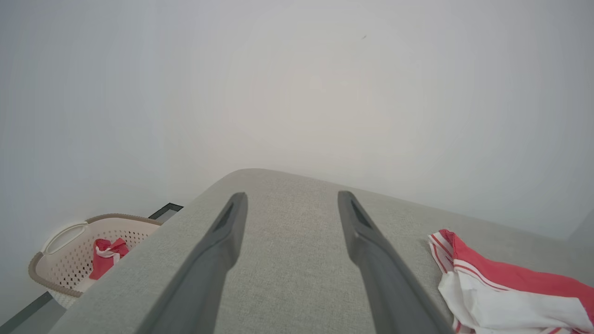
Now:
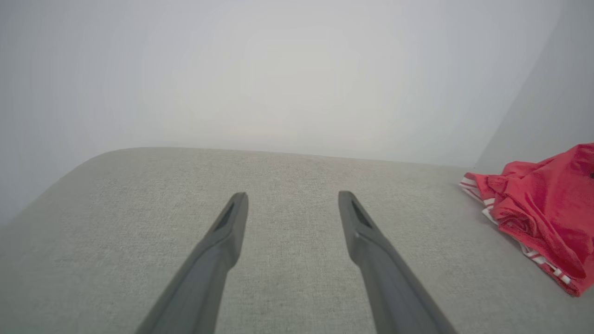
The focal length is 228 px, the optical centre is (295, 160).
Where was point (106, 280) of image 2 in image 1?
[268, 249]
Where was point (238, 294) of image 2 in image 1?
[352, 280]
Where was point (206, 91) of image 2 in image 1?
[315, 134]
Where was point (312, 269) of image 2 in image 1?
hidden
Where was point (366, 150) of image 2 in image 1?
[446, 204]
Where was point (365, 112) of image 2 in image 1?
[450, 169]
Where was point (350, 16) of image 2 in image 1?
[446, 88]
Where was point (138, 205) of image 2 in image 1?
[278, 208]
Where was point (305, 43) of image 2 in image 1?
[402, 106]
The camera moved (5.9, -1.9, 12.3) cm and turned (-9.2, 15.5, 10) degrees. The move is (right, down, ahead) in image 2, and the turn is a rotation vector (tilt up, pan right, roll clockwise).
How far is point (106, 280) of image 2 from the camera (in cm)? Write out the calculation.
Same point in image 1: (268, 249)
Lens distortion: too large to triangulate
Depth by eye ≈ 18.9 cm
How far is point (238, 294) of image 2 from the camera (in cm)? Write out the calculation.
Same point in image 1: (352, 280)
Lens distortion: small
Without the rotation = (352, 280) rotated by (9.2, -15.5, -10) degrees = (303, 228)
Disparity in y = 228 - 294 = -66 px
Pixels from centre = 228 - 160 = 68 px
Depth = (focal length · move down - pixels from centre · move ahead) / disparity = (228 · (-1.9) - 68 · 12.3) / (-66) = (-433.2 - 836.4) / (-66) = -1269.6 / (-66) = 19.2 cm
